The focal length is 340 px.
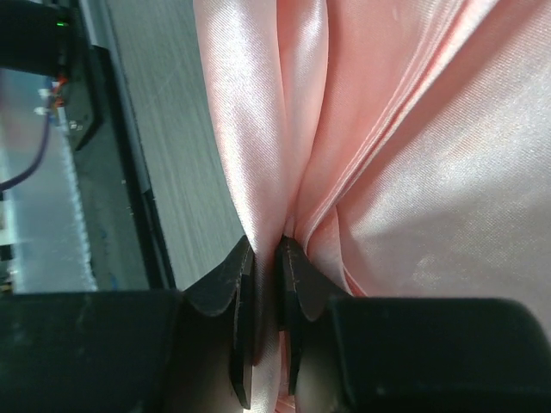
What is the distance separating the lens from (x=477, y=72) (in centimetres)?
9.8

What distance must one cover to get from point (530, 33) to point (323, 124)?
0.07 meters

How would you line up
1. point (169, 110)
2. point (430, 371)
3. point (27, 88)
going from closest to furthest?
point (430, 371)
point (169, 110)
point (27, 88)

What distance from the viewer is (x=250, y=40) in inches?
4.76

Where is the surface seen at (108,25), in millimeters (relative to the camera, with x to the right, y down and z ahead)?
(-141, -151, 278)

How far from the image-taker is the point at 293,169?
0.13 meters

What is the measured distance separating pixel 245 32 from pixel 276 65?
0.63 inches

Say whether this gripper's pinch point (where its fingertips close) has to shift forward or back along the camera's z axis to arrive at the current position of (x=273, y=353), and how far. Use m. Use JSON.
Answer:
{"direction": "back", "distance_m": 0.032}

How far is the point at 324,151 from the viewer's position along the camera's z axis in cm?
13.4

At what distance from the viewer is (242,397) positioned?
86mm

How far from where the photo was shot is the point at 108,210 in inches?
11.80

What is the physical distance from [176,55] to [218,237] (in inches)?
4.67

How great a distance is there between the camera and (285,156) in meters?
0.13

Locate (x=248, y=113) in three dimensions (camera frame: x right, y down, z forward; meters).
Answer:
(-0.011, -0.035, 0.126)

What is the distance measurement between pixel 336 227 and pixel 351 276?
0.065 ft

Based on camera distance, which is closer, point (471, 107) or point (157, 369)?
point (157, 369)

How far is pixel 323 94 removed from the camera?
0.13 metres

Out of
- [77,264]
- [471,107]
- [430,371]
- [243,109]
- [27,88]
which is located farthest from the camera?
[27,88]

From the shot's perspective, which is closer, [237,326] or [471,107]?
[237,326]

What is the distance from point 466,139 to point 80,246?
0.37 metres

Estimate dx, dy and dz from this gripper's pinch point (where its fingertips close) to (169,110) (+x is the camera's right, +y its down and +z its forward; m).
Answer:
(-0.068, -0.081, 0.073)

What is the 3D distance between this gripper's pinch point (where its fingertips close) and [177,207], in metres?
0.10

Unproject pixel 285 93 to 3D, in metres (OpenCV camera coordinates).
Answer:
(0.003, -0.044, 0.133)

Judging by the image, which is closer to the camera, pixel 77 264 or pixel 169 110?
pixel 169 110

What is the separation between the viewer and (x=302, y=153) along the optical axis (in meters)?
0.13

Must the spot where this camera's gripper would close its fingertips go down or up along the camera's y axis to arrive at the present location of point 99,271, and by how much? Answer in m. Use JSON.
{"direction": "down", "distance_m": 0.044}

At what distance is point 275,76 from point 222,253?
0.347 ft
